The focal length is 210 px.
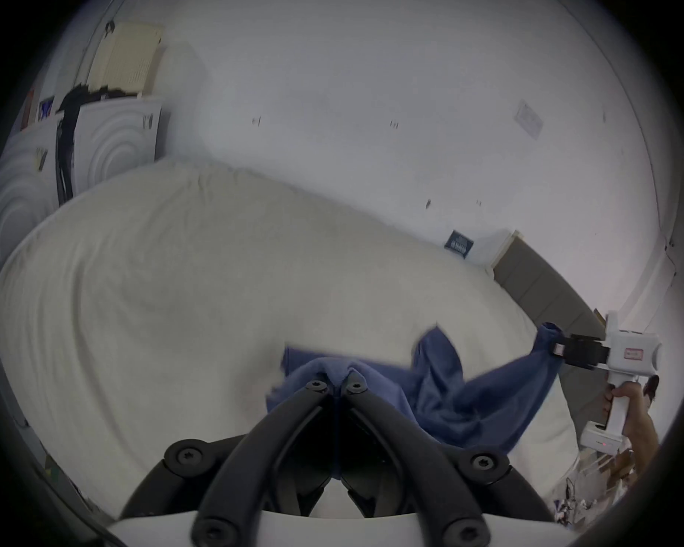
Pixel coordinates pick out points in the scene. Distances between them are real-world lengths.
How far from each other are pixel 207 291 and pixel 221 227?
0.223 metres

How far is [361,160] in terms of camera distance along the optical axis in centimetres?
92.7

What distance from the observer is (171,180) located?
56.7cm

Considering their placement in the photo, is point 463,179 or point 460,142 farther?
point 463,179

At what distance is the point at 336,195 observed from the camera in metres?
1.033

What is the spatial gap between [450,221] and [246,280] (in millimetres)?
1088

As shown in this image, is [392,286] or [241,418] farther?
[392,286]

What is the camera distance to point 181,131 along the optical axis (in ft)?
2.650

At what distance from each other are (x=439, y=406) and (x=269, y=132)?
1207 mm

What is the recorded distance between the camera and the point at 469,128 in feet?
2.519

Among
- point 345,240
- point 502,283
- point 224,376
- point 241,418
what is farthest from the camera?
point 502,283

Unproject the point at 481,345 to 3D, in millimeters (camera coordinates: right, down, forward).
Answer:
(398, 205, 495)

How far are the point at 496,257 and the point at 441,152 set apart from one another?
72.0 cm

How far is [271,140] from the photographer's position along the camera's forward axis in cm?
88.2

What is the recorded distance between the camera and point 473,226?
106.5cm

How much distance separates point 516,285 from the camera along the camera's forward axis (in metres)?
0.870

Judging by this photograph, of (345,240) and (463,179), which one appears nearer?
(345,240)

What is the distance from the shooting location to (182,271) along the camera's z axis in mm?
325

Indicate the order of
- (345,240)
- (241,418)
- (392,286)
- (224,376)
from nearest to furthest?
(241,418)
(224,376)
(392,286)
(345,240)

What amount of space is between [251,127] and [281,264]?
877 mm

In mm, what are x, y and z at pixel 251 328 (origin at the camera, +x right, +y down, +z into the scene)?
(-143, 86, 308)

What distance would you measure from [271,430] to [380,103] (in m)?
1.116

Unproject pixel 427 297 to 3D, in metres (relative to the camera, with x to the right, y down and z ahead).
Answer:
(0.248, 0.070, 0.581)
